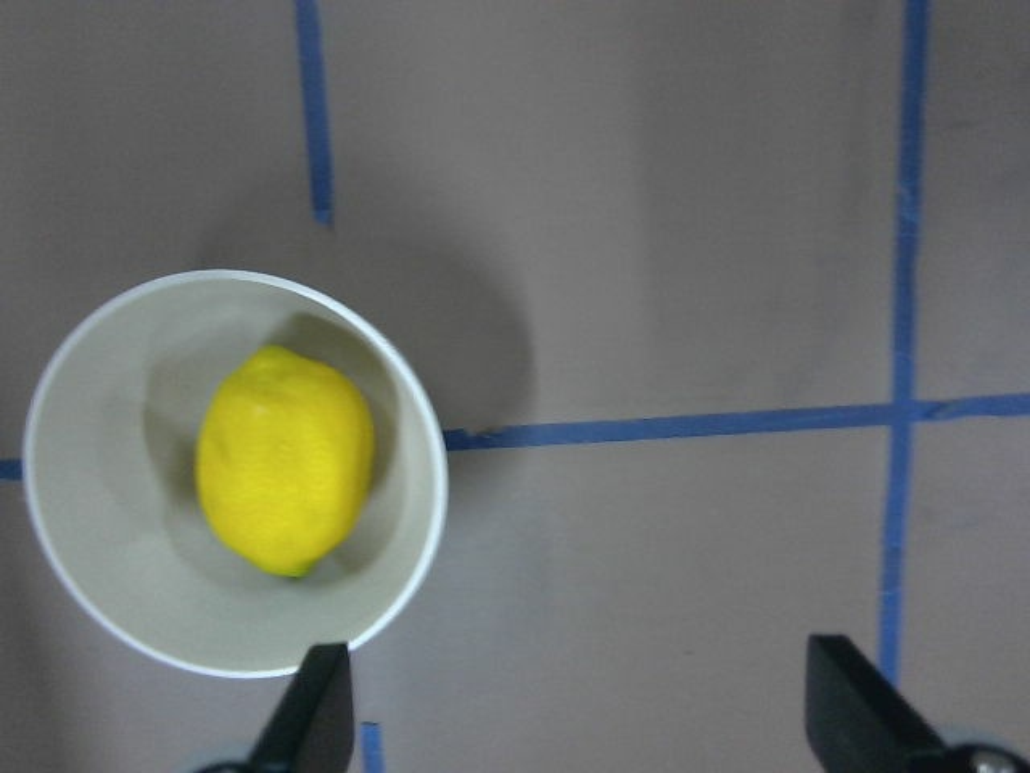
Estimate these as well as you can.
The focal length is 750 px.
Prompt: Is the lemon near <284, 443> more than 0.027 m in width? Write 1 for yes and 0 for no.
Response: 1

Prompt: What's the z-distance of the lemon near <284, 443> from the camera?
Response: 0.27 m

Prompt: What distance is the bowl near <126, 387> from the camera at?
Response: 0.29 m

